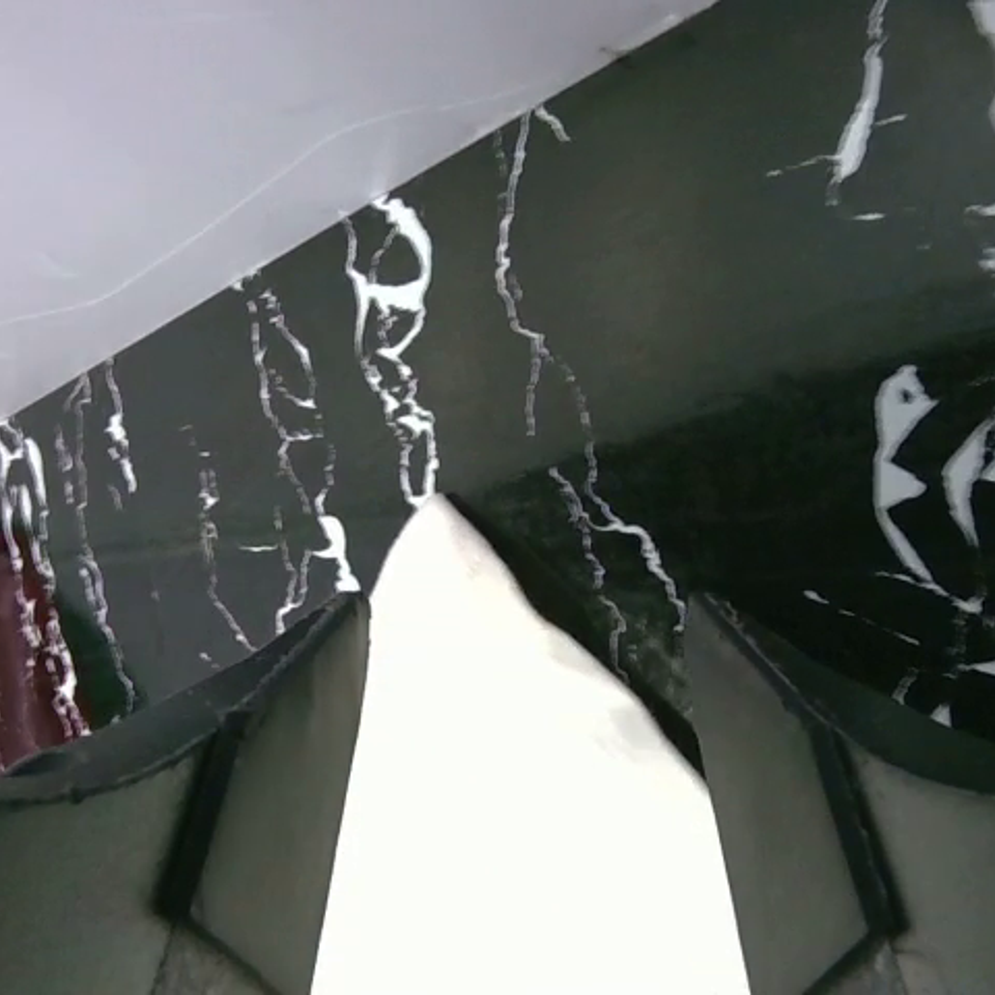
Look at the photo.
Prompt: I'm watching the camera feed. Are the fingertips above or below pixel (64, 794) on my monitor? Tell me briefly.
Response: In the camera image, the fingertips are above pixel (64, 794).

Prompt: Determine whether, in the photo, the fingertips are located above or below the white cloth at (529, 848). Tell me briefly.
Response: The fingertips appear above the white cloth at (529, 848) in the photo.

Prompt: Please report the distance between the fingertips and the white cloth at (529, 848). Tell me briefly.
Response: About 64 mm.

